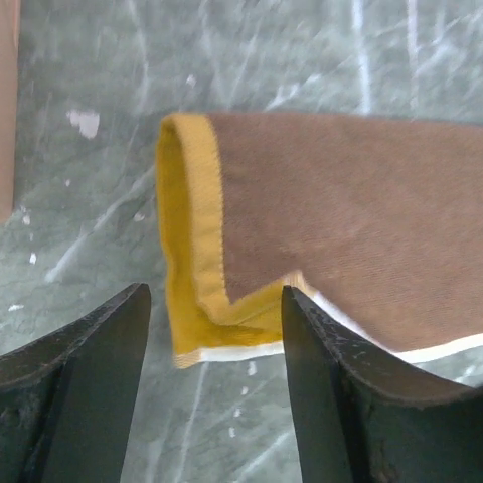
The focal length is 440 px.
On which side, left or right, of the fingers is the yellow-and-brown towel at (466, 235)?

right

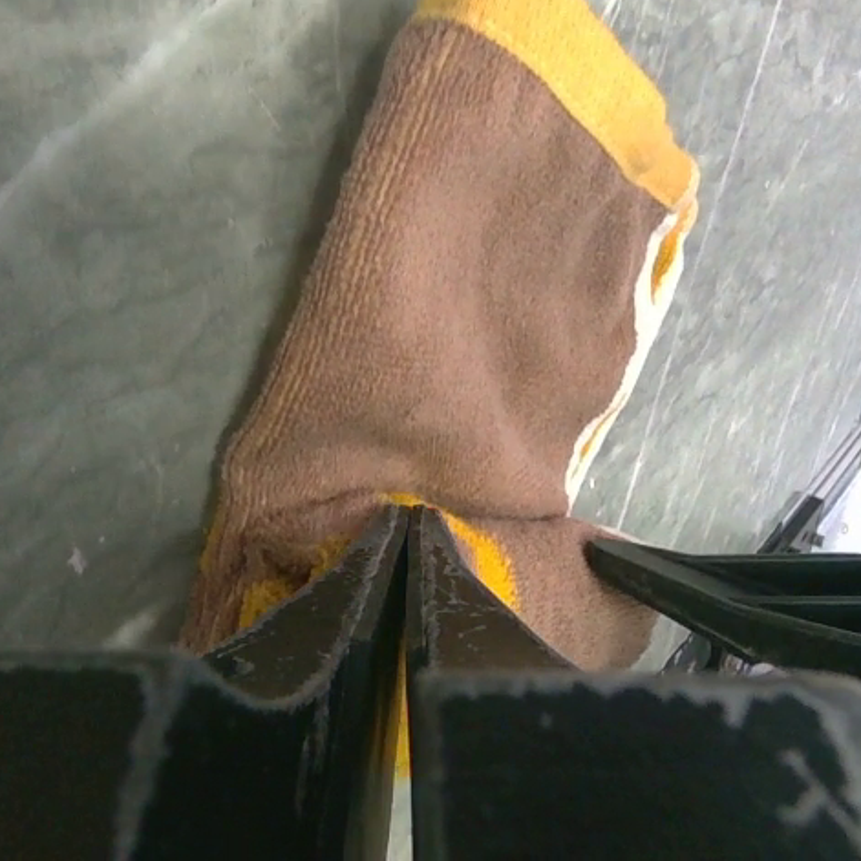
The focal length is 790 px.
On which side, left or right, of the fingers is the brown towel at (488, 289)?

right

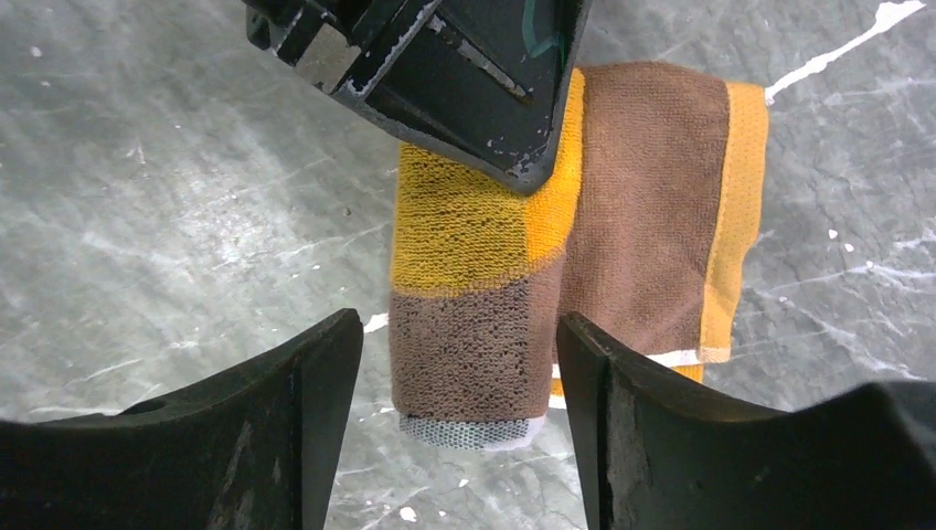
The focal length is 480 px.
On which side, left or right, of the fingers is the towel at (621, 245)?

right

